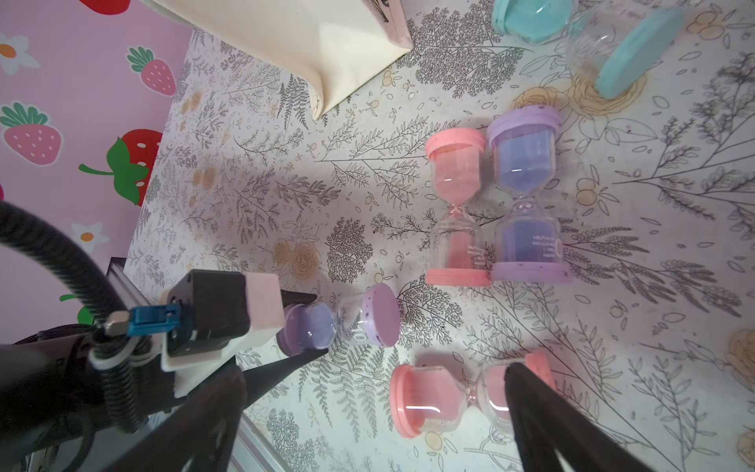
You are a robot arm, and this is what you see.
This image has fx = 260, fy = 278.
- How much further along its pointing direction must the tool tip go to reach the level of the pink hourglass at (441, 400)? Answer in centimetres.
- Roughly 4.8 cm.
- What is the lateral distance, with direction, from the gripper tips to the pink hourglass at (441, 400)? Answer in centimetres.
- 4.5 cm to the right.
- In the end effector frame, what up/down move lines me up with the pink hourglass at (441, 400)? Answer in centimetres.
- About 8.4 cm down.
